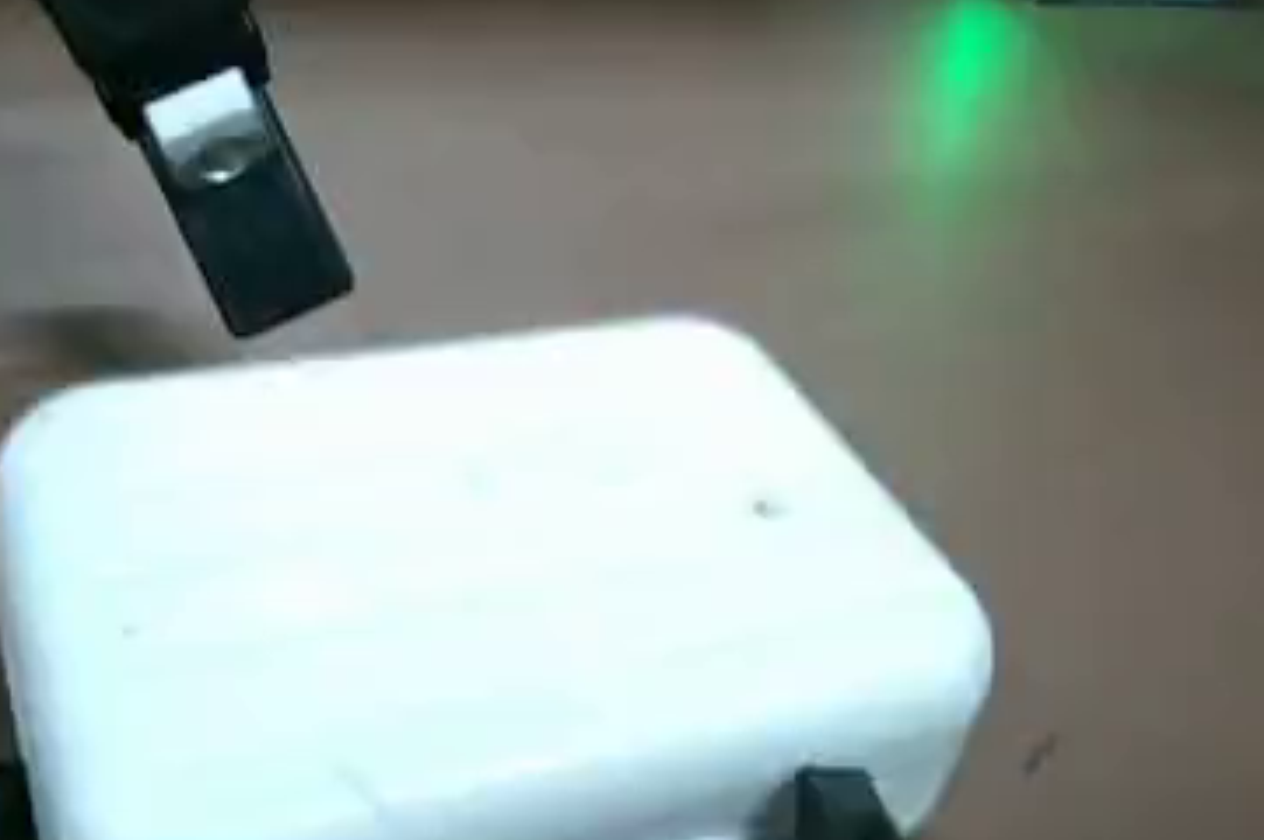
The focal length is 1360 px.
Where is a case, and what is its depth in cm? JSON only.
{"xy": [428, 666], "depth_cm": 13.4}
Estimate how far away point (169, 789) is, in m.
0.121
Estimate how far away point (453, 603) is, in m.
0.140
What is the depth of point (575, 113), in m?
0.402
